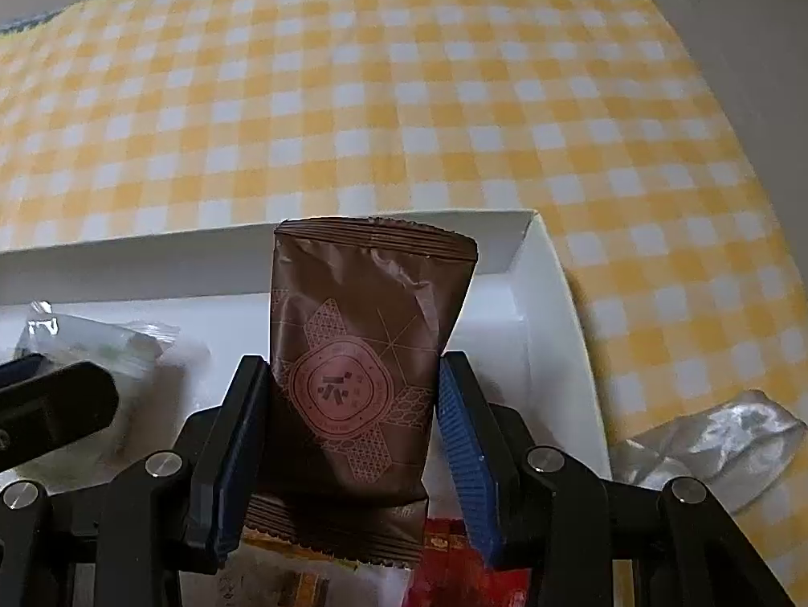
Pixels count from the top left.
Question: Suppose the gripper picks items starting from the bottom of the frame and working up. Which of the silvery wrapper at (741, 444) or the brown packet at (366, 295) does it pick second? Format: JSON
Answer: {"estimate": "the brown packet"}

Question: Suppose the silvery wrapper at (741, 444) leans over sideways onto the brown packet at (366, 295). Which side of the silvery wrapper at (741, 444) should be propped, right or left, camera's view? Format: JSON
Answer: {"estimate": "left"}

